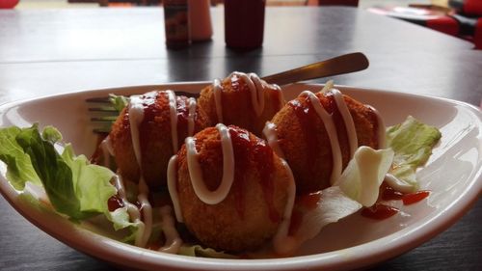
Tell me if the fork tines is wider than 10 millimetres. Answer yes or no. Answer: Yes
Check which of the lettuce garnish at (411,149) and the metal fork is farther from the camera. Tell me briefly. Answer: The metal fork sits farther back.
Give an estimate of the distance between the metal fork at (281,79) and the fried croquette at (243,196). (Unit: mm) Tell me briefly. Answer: That's roughly 194 millimetres.
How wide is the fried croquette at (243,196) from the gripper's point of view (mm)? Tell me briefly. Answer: Approximately 54 millimetres.
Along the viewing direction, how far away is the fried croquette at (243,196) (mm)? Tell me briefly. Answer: The depth is 350 millimetres.
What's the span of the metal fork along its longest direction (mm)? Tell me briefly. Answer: It comes to about 186 millimetres.
